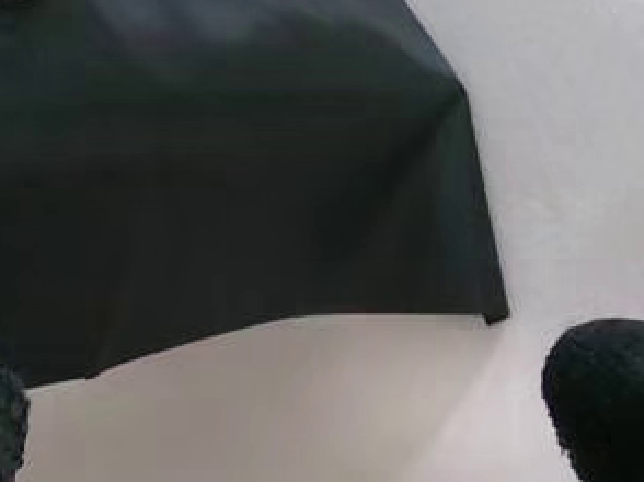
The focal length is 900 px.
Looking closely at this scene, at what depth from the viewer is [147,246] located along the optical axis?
349 mm

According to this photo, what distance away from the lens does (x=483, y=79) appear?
0.449 metres

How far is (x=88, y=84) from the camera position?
0.967 ft

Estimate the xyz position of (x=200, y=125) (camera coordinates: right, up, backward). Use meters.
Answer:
(-0.047, 0.044, -0.341)

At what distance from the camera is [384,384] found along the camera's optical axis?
48.9 centimetres

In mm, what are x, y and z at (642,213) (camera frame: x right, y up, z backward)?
(140, 11, -409)

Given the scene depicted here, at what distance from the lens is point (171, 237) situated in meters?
0.358

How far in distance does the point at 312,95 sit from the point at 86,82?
0.383 ft

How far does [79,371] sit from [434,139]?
207 millimetres

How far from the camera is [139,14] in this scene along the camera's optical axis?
323 mm

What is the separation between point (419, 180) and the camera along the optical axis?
44.7 cm

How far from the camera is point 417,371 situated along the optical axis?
0.477m

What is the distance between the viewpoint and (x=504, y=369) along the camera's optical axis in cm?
45.0

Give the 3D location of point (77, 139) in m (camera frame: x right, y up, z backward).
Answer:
(-0.083, 0.035, -0.299)

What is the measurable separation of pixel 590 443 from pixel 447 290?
1.192 ft

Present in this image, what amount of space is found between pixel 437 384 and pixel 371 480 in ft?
0.237

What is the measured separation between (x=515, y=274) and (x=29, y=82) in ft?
0.851

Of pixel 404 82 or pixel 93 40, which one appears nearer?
pixel 93 40

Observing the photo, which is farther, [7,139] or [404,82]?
[404,82]

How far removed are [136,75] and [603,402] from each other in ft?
0.814
